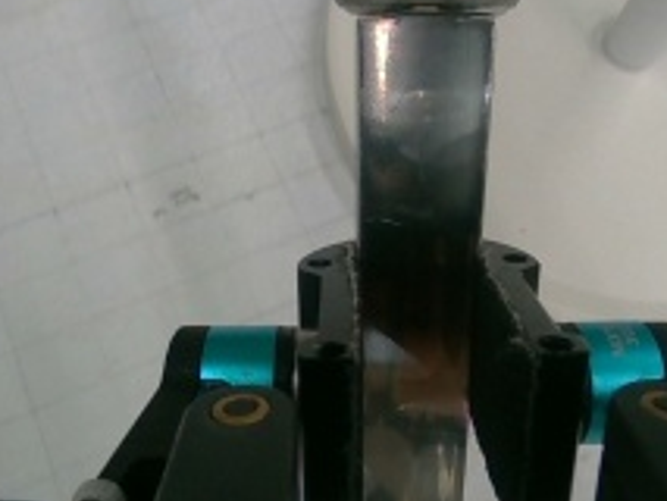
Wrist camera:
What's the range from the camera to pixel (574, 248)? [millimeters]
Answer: 208 millimeters
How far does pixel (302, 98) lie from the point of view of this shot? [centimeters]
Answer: 23.7 centimeters
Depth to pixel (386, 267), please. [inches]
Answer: 3.3 inches
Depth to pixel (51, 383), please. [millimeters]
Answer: 199 millimeters
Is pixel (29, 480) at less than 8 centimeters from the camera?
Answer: no
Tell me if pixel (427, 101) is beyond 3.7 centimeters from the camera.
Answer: yes
